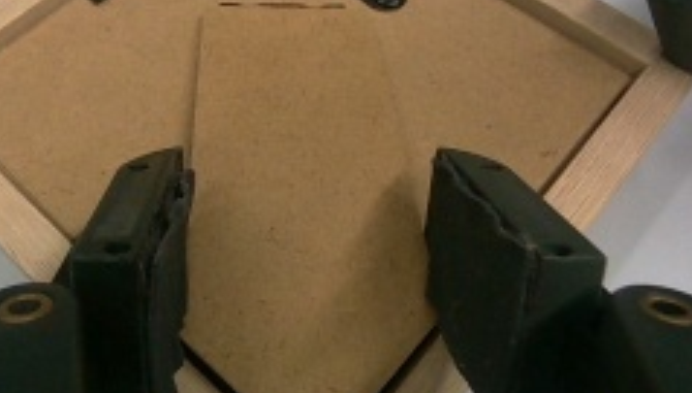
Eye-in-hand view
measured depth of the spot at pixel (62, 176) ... 4.4in
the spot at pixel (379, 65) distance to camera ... 4.6in
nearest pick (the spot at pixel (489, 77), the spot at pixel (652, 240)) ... The spot at pixel (489, 77)
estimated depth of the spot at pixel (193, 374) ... 3.4in
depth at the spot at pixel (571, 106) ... 5.2in
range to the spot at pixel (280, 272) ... 3.6in
